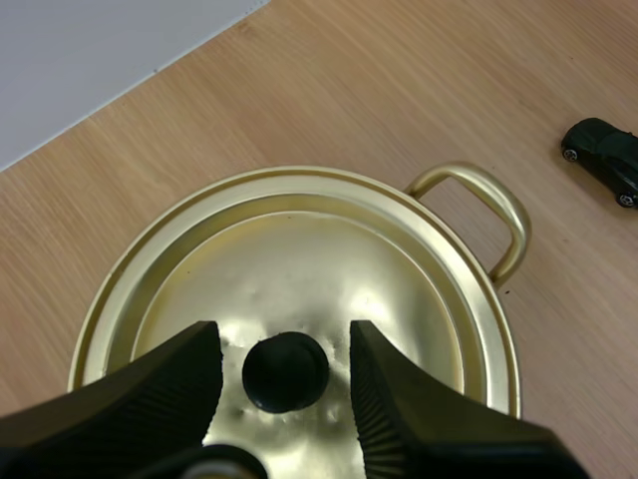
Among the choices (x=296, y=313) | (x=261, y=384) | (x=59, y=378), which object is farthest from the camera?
(x=59, y=378)

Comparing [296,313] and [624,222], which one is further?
[624,222]

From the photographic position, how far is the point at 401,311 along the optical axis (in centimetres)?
15.7

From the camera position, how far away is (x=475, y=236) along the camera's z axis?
0.24m

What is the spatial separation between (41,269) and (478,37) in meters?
0.34

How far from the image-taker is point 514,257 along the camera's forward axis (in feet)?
0.49

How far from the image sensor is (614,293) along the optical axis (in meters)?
0.22

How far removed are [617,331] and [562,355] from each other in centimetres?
3.5

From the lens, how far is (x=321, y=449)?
0.462 feet

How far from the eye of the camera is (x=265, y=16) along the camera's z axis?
29.2 centimetres

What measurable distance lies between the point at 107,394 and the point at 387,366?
0.06m

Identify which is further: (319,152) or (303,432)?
(319,152)

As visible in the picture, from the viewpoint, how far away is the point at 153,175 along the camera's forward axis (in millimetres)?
258

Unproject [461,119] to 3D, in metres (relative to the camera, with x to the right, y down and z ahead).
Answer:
(0.091, -0.080, 0.260)

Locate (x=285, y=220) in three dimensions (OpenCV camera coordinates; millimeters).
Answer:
(-18, -8, 174)

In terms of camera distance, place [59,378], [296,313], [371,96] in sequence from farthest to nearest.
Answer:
[371,96], [59,378], [296,313]

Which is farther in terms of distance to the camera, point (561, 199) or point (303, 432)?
point (561, 199)

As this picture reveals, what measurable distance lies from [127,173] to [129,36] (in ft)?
0.38

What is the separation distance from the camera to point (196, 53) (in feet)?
0.94

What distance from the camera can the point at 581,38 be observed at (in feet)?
0.90

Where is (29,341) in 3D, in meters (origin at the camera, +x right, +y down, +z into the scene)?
(-0.178, 0.062, 0.230)

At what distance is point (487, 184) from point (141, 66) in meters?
0.26

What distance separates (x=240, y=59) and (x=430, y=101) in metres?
0.14
